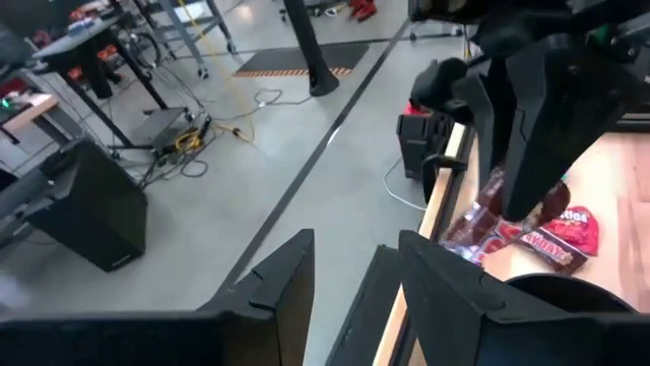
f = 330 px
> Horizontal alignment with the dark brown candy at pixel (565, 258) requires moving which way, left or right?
The dark brown candy at pixel (565, 258)? right.
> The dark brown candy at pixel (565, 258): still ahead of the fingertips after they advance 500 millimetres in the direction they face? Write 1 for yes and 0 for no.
0
